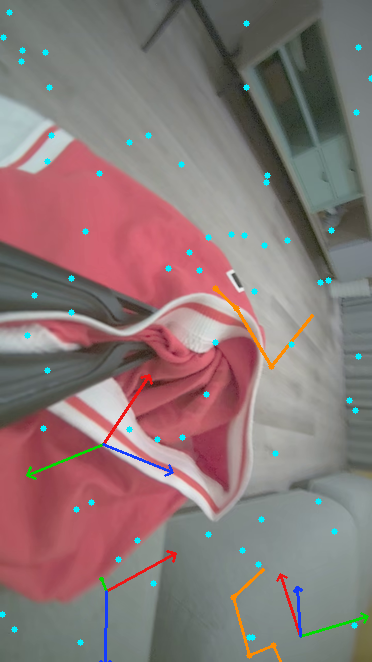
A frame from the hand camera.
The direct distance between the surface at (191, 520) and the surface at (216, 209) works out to 1113 millimetres.
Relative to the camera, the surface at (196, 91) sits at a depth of 1096 millimetres.
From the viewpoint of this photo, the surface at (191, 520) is 538 millimetres away.
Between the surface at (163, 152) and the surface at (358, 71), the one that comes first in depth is the surface at (163, 152).
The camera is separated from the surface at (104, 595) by 174 millimetres.
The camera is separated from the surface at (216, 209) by 1106 millimetres.
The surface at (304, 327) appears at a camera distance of 1901 millimetres.
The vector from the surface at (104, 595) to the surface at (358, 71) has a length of 2182 millimetres.
